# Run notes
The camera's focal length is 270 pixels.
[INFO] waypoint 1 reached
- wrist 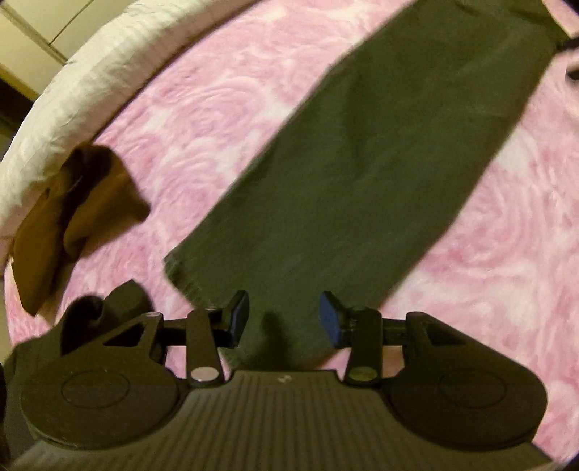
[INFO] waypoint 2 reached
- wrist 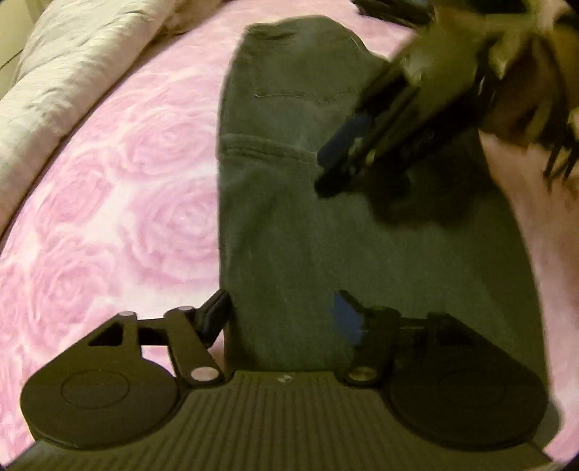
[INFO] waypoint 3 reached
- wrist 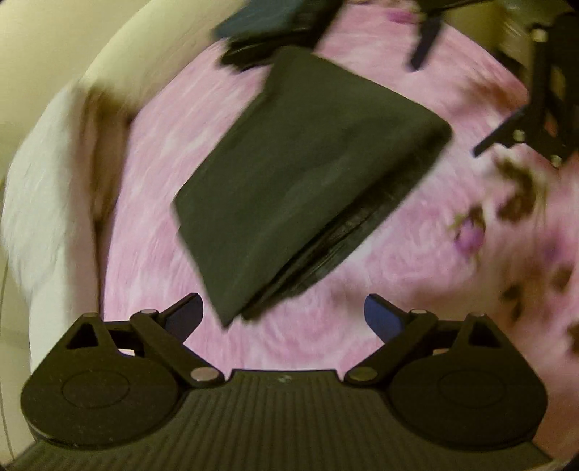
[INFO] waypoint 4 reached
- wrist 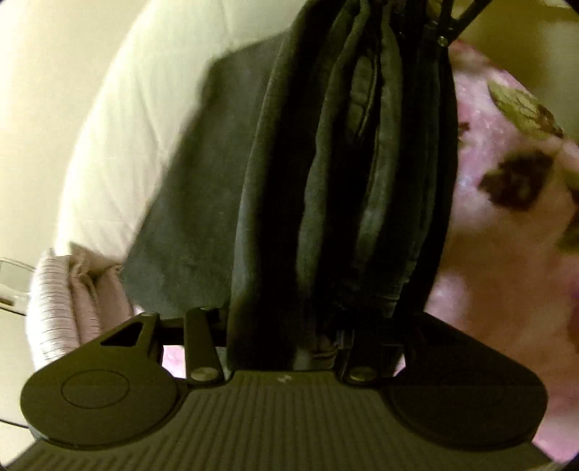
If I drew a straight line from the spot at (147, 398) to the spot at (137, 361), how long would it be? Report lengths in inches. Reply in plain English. Between the spot at (147, 398) and the spot at (137, 361), the distance is 0.6 in.
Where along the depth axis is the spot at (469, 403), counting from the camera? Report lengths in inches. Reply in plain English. From the lens, the spot at (469, 403) is about 1.7 in away.
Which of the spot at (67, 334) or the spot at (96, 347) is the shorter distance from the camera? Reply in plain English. Of the spot at (67, 334) and the spot at (96, 347), the shallower in depth is the spot at (96, 347).
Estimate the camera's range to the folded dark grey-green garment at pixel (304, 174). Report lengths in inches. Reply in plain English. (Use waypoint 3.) Along the camera's viewing axis, the folded dark grey-green garment at pixel (304, 174) is 10.1 in out.
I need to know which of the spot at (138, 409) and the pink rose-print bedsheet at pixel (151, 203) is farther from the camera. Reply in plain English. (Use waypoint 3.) Given the spot at (138, 409) and the pink rose-print bedsheet at pixel (151, 203), the farther one from the lens is the pink rose-print bedsheet at pixel (151, 203).
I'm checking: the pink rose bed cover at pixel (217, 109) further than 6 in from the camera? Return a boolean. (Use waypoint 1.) True
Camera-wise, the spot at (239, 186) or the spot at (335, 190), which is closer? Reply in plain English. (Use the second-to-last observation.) From the camera's viewpoint, the closer of the spot at (239, 186) and the spot at (335, 190) is the spot at (335, 190).
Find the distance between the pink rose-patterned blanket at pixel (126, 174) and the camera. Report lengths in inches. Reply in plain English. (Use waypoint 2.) The picture puts the pink rose-patterned blanket at pixel (126, 174) at a depth of 10.5 in.
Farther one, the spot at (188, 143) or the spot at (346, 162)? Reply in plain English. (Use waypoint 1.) Depth comparison of the spot at (188, 143) and the spot at (346, 162): the farther is the spot at (188, 143).
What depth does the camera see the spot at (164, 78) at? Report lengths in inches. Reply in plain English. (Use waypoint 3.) The camera sees the spot at (164, 78) at a depth of 24.0 in.
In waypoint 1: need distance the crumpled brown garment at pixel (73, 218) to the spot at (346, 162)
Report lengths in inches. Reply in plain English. Straight-line distance, the crumpled brown garment at pixel (73, 218) to the spot at (346, 162): 13.8 in.
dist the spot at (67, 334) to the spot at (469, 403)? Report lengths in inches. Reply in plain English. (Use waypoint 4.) A string stretched from the spot at (67, 334) to the spot at (469, 403) would measure 29.2 in.
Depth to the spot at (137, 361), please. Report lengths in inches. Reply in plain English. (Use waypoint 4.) Along the camera's viewing axis, the spot at (137, 361) is 2.4 in out.
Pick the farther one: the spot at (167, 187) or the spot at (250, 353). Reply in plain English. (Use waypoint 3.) Measured from the camera, the farther of the spot at (167, 187) and the spot at (250, 353) is the spot at (167, 187).
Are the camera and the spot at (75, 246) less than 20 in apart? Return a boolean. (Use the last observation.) False
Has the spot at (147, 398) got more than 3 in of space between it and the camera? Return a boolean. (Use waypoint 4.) False
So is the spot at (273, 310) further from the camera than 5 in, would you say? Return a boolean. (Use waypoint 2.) True
